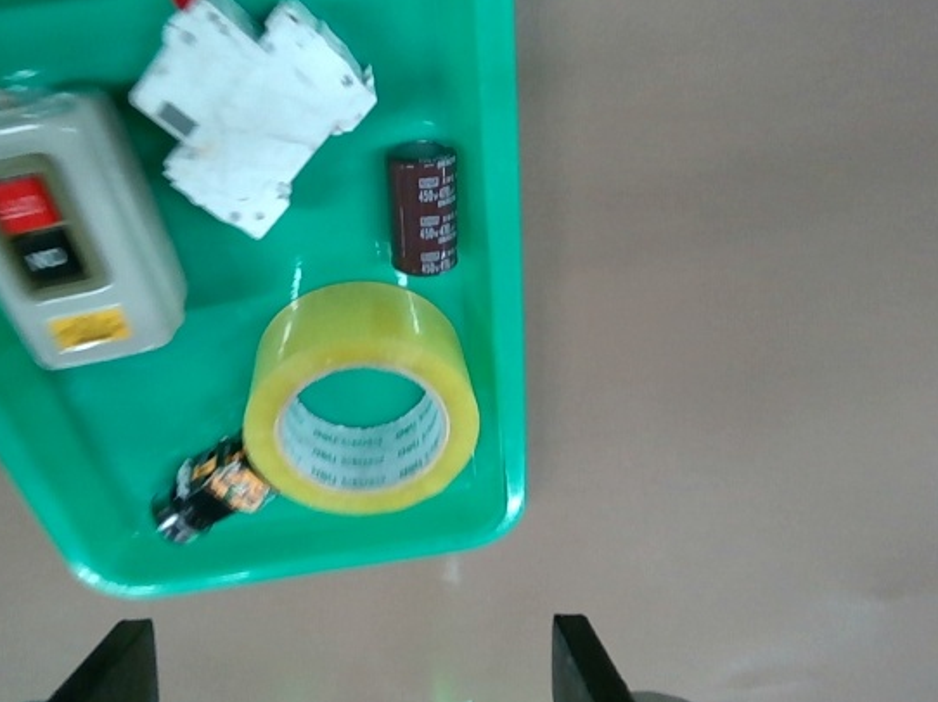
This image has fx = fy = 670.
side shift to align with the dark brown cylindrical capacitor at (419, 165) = 18 mm right
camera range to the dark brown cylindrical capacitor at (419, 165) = 263 mm
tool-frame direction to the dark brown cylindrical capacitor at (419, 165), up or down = up
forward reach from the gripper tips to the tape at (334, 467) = 184 mm
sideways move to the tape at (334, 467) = 24 mm left
